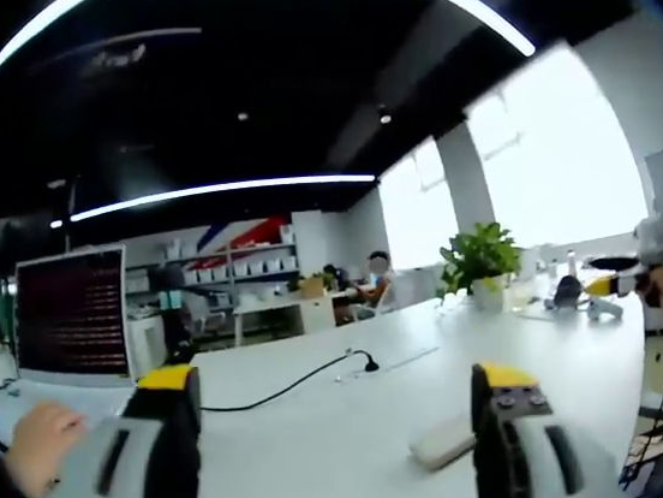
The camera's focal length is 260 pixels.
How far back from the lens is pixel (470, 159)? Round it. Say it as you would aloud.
nine feet
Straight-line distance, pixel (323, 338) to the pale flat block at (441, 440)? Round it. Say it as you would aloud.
three feet
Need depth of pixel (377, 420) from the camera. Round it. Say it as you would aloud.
one foot
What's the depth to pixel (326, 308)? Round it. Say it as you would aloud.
ten feet
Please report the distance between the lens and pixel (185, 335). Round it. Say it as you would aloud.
eleven feet
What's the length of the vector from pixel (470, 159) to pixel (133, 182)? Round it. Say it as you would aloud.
sixteen feet
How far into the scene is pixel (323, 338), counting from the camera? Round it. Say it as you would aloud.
three feet
